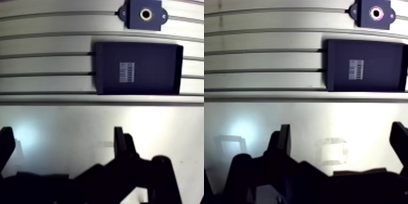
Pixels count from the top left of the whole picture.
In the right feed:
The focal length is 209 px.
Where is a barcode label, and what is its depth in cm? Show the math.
Position in the image: (357, 68)
Edges: (356, 60), (356, 80)
Size in the image = 80 - 60 = 20 px
Physical size ~ 5.1 cm
Depth = focal length * physical size / size in the image = 209 * 5.1 / 20 = 53.3 cm
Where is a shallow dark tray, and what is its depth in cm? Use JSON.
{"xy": [385, 65], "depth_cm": 49.9}
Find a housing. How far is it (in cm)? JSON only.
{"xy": [372, 12], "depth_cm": 43.1}
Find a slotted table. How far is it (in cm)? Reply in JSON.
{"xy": [255, 59], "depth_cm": 49.6}
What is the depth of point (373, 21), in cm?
44.0
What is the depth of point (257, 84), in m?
0.52
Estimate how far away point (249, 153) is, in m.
0.59
